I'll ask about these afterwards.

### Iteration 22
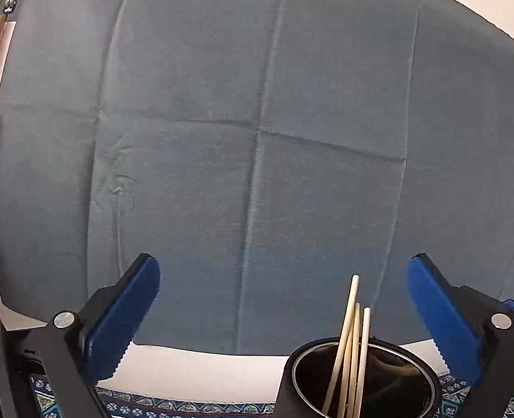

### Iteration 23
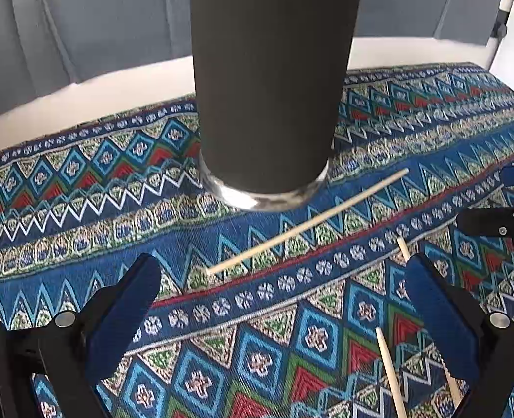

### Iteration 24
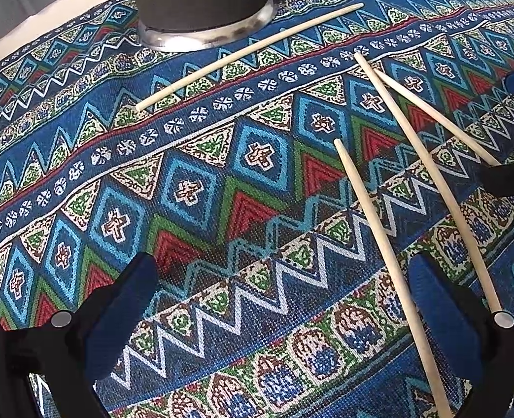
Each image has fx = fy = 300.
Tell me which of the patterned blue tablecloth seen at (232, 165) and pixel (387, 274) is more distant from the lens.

patterned blue tablecloth seen at (232, 165)

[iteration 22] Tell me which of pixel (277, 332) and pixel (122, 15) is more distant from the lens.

pixel (277, 332)

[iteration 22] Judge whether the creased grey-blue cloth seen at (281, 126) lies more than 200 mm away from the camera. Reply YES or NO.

YES

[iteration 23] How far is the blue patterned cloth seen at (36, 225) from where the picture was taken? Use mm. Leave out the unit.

211

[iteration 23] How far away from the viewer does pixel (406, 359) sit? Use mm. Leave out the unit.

158

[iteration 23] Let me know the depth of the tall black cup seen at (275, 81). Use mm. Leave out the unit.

156

